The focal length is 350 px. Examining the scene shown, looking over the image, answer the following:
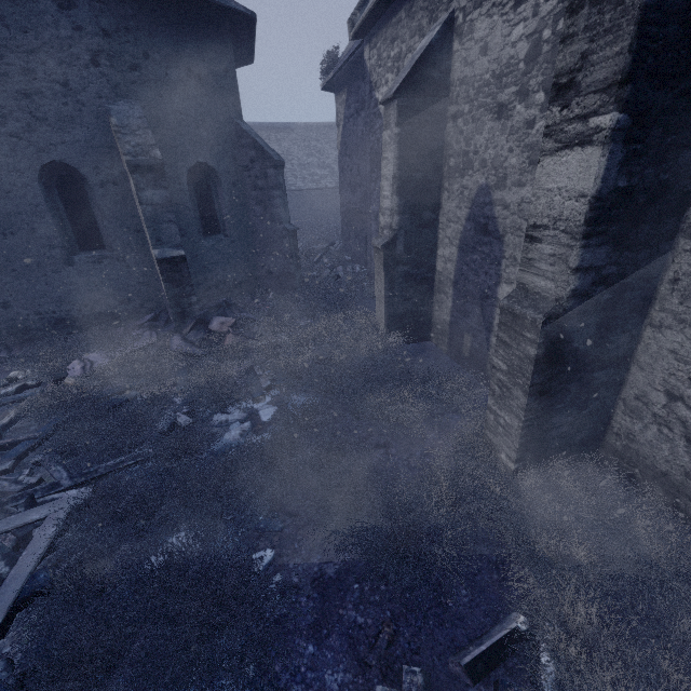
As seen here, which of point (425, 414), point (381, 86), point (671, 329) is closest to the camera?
point (671, 329)

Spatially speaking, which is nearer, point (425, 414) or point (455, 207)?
point (425, 414)

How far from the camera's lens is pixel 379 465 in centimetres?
432

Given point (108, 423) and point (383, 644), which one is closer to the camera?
point (383, 644)

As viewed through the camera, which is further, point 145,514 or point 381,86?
point 381,86

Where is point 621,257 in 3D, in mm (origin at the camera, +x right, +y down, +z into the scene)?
(2434, -776, 3049)

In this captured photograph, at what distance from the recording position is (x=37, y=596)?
10.6ft

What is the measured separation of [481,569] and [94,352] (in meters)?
8.42

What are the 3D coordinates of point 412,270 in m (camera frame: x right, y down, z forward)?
(1.43, -1.59, 7.30)

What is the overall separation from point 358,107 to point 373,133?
3.57 m

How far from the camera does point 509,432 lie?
389cm

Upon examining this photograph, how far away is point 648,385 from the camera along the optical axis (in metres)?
3.53

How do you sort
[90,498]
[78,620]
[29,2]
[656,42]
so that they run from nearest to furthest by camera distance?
[656,42], [78,620], [90,498], [29,2]

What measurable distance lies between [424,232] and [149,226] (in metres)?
5.82

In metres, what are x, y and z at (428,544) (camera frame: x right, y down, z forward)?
(0.81, 1.96, 3.41)

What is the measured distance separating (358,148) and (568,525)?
13245mm

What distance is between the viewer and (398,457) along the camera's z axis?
4.82 m

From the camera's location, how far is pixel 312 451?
15.7 feet

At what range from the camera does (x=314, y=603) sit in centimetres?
320

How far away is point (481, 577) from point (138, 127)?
956 centimetres

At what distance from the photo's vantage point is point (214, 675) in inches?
99.6

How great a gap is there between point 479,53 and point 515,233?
9.10 feet

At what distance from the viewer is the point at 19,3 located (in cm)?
631
